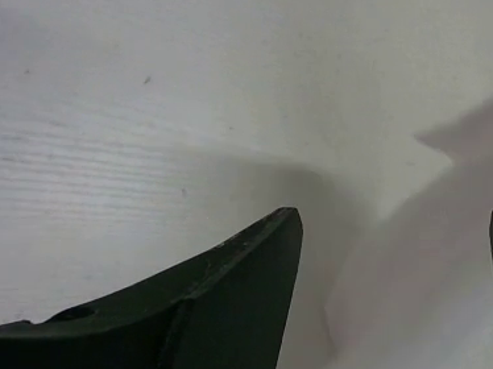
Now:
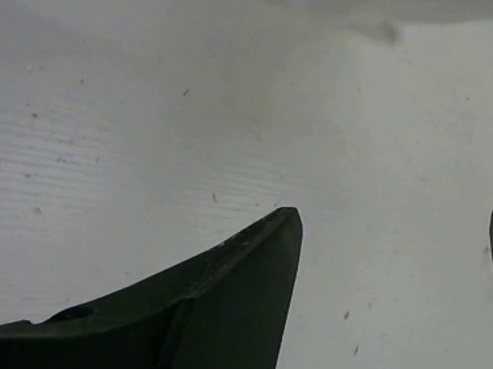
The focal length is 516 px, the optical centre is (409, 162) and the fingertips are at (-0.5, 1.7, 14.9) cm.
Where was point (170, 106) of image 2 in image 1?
[129, 95]
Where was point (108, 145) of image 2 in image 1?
[62, 140]
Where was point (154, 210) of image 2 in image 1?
[117, 208]
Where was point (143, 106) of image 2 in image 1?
[98, 96]
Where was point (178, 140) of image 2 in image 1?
[140, 132]
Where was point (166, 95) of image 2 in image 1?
[123, 84]
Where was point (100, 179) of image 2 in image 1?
[56, 177]
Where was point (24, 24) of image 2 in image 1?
out of view
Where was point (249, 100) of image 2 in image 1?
[217, 88]
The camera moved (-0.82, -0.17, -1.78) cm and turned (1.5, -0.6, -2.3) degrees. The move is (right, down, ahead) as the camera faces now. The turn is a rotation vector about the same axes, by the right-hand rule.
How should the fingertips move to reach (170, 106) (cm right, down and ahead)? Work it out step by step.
Match in image 1: (129, 95)
Lens distortion: small
Corrected for the turn = (129, 95) rotated by (-1.5, 0.6, 2.3) degrees = (139, 98)
Shift in x = 139 - 170 = -31 px
Pixels from centre = 139 - 409 = -270 px
Depth = (focal length * move right - pixels from centre * move ahead) / shift = (516 * (-0.82) - (-270) * (-1.78)) / (-31) = (-423.12 - 480.6) / (-31) = -903.72 / (-31) = 29.2 cm
Right of the camera = (x - centre x) * depth / focal length = (170 - 409) * 29.2 / 516 = -13.5 cm
Down from the camera = (y - centre y) * depth / focal length = (106 - 162) * 29.2 / 516 = -3.2 cm
Offset = (right, down, depth) - fingertips = (-13.5, -3.2, 29.2) - (-0.5, 1.7, 14.9) = (-13.0, -4.9, 14.3) cm
Is that point where the fingertips would close? no
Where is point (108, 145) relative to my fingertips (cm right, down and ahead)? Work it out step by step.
Match in image 1: (62, 140)
Lens distortion: small
Corrected for the turn = (62, 140) rotated by (-1.5, 0.6, 2.3) degrees = (71, 140)
Shift in x = 71 - 108 = -37 px
Pixels from centre = 71 - 409 = -338 px
Depth = (focal length * move right - pixels from centre * move ahead) / shift = (516 * (-0.82) - (-338) * (-1.78)) / (-37) = (-423.12 - 601.64) / (-37) = -1024.76 / (-37) = 27.7 cm
Right of the camera: about -16.4 cm
Down from the camera: about -0.9 cm
Offset = (right, down, depth) - fingertips = (-16.4, -0.9, 27.7) - (-0.5, 1.7, 14.9) = (-15.9, -2.6, 12.8) cm
Is that point where the fingertips would close? no
